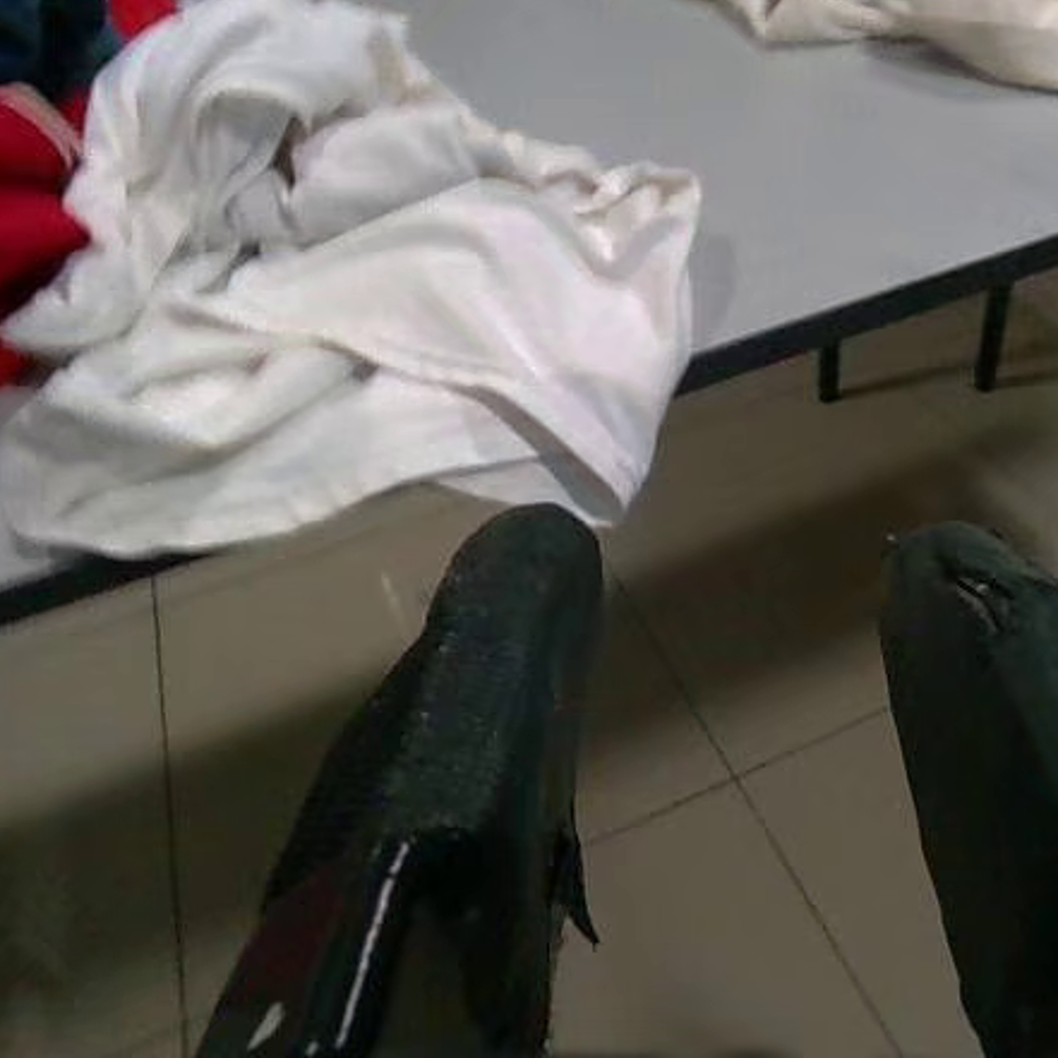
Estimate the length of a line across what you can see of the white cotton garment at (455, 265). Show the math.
True span ~ 22.8 cm
Endpoints: (72, 259), (686, 270)
Span in pixels = sqrt((686 - 72)**2 + (270 - 259)**2) = 614 px
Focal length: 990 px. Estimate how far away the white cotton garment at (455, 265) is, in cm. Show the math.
Distance from the camera = focal length * true span / span in pixels = 990 * 22.8 / 614 = 36.8 cm
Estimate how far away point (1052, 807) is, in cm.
6.2
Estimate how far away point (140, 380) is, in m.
0.327
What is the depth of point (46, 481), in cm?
28.6
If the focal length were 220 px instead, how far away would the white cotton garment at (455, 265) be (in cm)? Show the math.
Distance from the camera = focal length * true span / span in pixels = 220 * 22.8 / 614 = 8.2 cm
